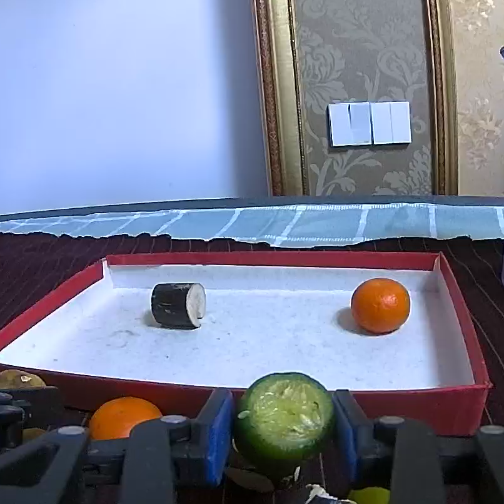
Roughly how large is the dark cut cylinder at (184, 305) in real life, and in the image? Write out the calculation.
Physical size ~ 4.2 cm
Edges: (151, 305), (205, 305)
Size in the image = 205 - 151 = 54 px
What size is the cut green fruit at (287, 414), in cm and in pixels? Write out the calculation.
Physical size ~ 3.0 cm
Edges: (245, 457), (319, 383)
Size in the image = sqrt((319 - 245)**2 + (457 - 383)**2) = 105 px
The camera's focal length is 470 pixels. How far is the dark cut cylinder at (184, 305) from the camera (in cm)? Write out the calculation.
Distance from the camera = focal length * physical size / size in the image = 470 * 4.2 / 54 = 36.6 cm
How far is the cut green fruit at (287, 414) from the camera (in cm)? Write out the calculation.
Distance from the camera = focal length * physical size / size in the image = 470 * 3.0 / 105 = 13.4 cm
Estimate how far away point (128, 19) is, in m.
0.888
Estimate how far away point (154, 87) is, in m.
0.954
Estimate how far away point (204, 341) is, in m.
0.338
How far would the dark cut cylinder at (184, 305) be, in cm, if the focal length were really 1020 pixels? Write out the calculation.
Distance from the camera = focal length * physical size / size in the image = 1020 * 4.2 / 54 = 79.3 cm
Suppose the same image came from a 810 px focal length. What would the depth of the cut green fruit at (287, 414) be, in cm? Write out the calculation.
Distance from the camera = focal length * physical size / size in the image = 810 * 3.0 / 105 = 23.1 cm
